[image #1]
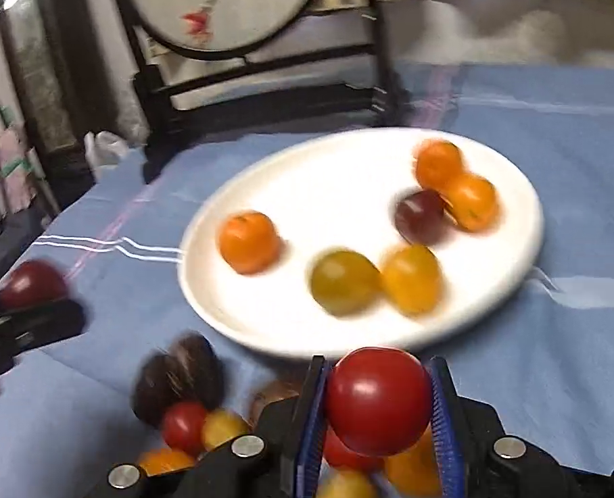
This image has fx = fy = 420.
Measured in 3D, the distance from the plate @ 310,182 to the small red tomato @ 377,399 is 29.8 centimetres.
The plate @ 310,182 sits 37.9 centimetres from the camera.
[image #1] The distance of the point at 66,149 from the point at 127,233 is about 147.7 centimetres.
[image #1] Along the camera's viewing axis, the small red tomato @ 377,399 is 9.8 centimetres out.
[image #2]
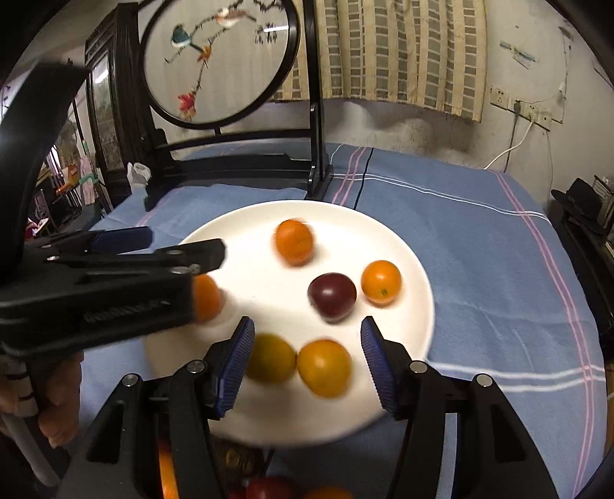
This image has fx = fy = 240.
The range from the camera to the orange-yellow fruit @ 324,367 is 13.4 centimetres.
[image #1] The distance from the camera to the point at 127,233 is 43.5 centimetres.
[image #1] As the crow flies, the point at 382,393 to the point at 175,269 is 28.7 centimetres.
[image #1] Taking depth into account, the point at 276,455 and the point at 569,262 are 23.1 centimetres apart.
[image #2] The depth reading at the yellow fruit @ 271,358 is 14.2 centimetres.
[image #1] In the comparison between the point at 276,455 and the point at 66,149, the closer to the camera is the point at 276,455.
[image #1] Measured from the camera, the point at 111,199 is 53.4 centimetres away.
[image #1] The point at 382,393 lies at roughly 9.8 centimetres from the camera.
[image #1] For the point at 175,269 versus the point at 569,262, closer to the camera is the point at 569,262.
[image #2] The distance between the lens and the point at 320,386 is 13.3 centimetres.
